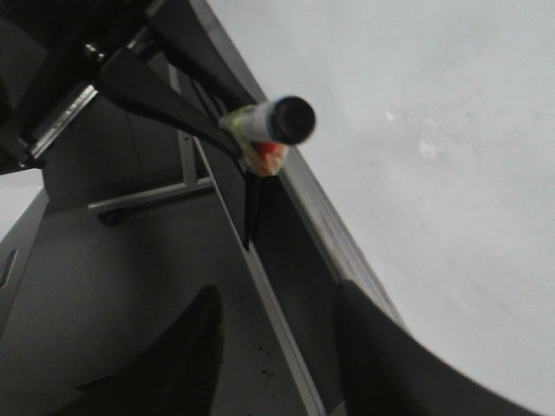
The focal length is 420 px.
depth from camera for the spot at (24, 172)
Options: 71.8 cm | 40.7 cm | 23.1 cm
40.7 cm
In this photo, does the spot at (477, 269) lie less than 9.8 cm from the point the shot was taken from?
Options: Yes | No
No
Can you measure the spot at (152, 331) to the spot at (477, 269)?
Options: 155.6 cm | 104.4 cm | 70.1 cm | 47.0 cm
104.4 cm
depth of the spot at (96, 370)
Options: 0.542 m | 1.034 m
1.034 m
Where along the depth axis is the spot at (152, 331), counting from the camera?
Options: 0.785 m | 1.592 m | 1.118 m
1.118 m
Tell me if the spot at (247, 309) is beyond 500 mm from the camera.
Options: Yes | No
Yes
